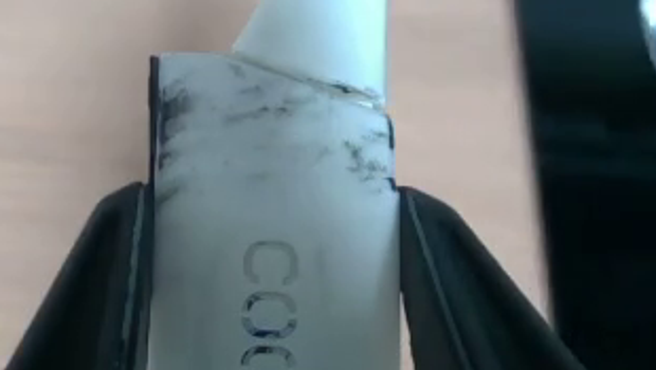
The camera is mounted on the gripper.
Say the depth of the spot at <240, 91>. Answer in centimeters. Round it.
About 13 centimeters.
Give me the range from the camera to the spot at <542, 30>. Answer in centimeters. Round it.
About 43 centimeters.
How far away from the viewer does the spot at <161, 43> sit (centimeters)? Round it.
About 40 centimeters.
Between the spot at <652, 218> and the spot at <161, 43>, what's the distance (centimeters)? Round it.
About 29 centimeters.
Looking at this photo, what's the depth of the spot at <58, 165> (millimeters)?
About 370 millimeters.
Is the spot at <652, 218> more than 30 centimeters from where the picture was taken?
Yes.
